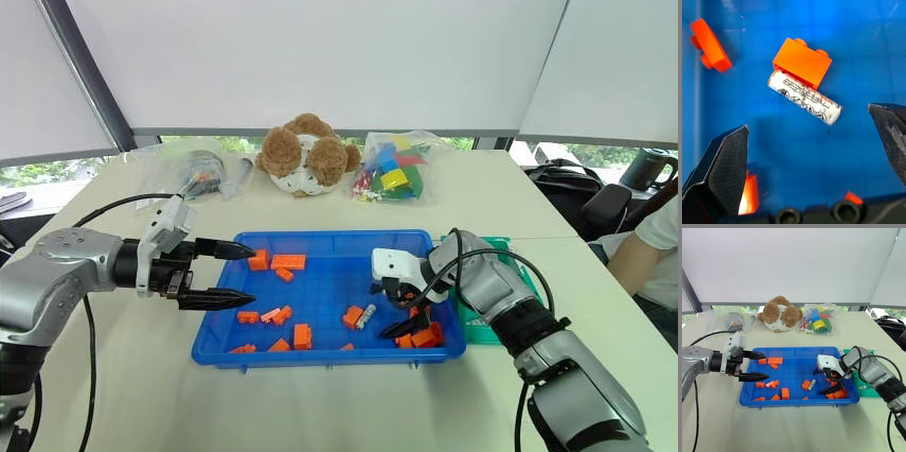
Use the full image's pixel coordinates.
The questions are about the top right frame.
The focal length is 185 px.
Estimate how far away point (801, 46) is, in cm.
11.4
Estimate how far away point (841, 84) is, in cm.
12.7
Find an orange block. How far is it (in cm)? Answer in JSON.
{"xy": [802, 63], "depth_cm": 11.3}
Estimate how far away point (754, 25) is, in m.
0.127
